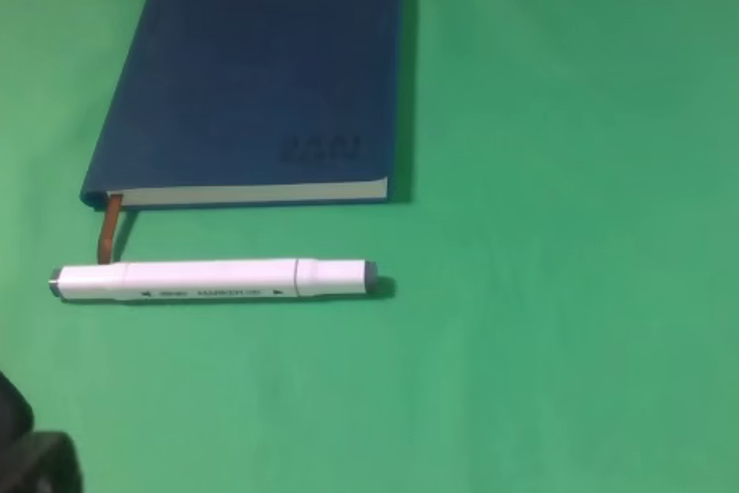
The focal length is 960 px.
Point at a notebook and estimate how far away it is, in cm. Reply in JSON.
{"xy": [254, 97], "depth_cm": 53.1}
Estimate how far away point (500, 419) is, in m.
0.404
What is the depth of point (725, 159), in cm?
49.6
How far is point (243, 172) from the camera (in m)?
0.493
